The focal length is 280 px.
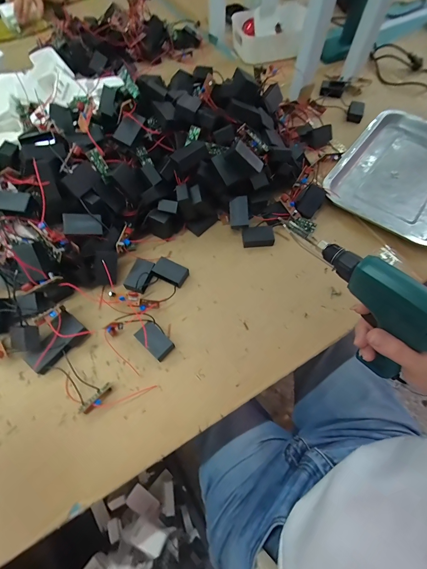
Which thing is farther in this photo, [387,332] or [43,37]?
[43,37]

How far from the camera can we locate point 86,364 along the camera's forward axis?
35.8cm

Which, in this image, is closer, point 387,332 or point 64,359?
point 387,332

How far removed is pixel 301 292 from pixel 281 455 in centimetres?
25.6

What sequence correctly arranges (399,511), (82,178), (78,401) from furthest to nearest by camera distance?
(82,178), (78,401), (399,511)

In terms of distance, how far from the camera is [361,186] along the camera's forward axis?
19.53 inches

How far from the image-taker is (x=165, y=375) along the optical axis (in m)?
0.352

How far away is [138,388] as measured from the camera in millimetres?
344

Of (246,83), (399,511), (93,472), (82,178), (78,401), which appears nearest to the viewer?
(399,511)

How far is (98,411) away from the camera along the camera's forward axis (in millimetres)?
331

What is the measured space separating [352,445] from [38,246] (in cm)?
51.2

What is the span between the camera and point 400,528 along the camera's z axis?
0.206 m

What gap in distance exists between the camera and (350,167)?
51.8cm

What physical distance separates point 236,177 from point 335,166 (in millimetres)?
238

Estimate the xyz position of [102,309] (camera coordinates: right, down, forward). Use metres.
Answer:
(-0.158, 0.036, 0.393)

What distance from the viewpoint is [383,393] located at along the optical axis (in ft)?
1.540

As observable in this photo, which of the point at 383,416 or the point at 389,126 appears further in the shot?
the point at 389,126

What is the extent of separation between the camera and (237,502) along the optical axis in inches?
16.03

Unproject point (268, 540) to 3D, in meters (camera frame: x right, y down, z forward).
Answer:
(0.072, 0.334, 0.359)

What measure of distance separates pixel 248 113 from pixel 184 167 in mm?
130

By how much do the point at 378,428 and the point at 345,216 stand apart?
351 mm

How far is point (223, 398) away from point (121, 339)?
0.515ft

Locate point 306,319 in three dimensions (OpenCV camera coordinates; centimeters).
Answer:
(13.0, 4.9, 38.4)
